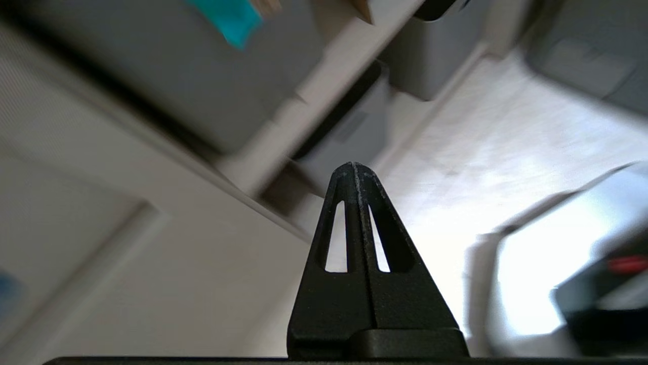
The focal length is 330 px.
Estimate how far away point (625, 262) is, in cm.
50.1
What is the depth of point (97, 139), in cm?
26.9
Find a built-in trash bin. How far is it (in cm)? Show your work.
Position in the image: (347, 140)
Edges: (312, 182), (388, 92)
Span in pixels = √((388 - 312)² + (182 - 92)²) = 118 px
Physical span ≈ 24.6 cm
Distance from the camera = focal length × physical span / span in pixels = 330 × 24.6 / 118 = 68.8 cm
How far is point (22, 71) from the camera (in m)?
0.21
